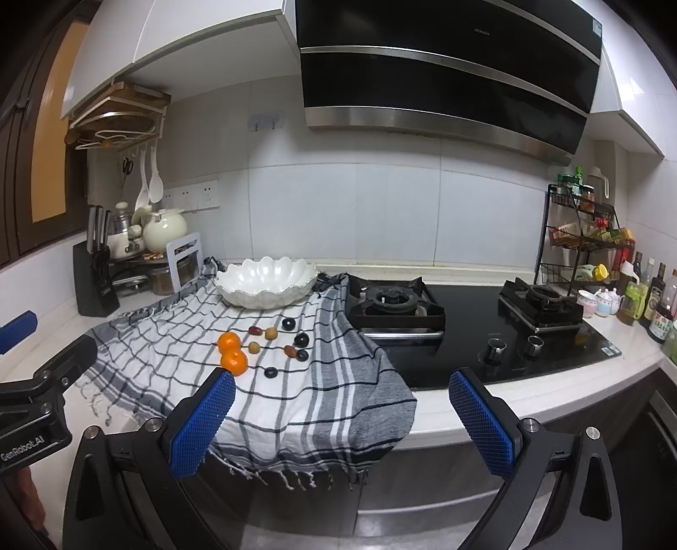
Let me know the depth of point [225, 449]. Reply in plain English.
Looks like 12.2 inches.

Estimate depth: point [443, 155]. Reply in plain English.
About 26.2 inches from the camera.

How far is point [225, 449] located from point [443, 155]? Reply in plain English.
Around 34.6 inches.

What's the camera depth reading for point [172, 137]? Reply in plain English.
Point [172, 137] sits about 25.4 inches away.

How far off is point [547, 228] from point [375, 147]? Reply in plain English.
Roughly 27.0 inches in a straight line.

